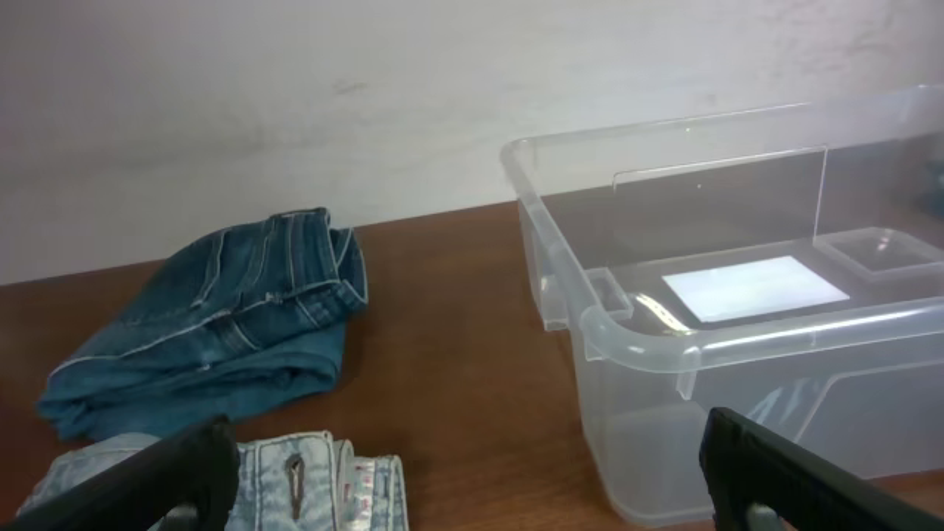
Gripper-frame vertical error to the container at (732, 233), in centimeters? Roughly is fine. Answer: 10 down
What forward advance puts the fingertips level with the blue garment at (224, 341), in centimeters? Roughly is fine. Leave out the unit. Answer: 21
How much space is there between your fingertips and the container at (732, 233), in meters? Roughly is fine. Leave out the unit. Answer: 0.43
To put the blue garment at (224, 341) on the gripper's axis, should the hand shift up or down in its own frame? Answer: down
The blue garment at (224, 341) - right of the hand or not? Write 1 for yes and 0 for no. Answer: 0
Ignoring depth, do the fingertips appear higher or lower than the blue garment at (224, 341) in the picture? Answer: lower
